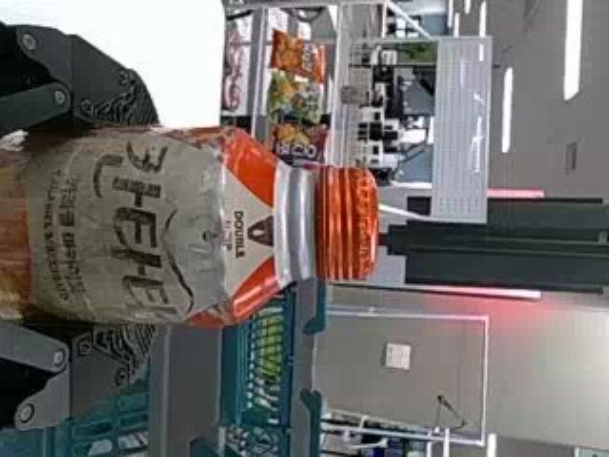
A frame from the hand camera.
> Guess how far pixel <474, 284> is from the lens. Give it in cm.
154.0 centimeters
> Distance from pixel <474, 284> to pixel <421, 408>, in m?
0.994 meters
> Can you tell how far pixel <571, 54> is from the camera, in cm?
389.6 centimeters
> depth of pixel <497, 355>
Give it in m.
2.109 meters
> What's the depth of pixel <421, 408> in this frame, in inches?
86.2 inches
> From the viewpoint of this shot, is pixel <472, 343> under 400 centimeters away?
yes
